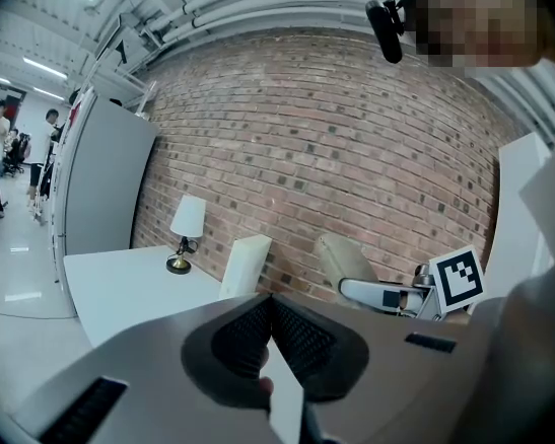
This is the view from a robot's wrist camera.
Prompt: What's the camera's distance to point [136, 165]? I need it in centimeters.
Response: 81.4 centimeters.

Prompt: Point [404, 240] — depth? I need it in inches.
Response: 21.6 inches.

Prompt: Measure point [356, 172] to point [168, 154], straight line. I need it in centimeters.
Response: 119.8 centimeters.

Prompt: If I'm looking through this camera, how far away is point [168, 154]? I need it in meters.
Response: 0.905 meters.

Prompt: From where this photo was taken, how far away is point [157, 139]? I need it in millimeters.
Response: 956 millimeters.

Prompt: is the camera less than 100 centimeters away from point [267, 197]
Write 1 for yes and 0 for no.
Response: 1

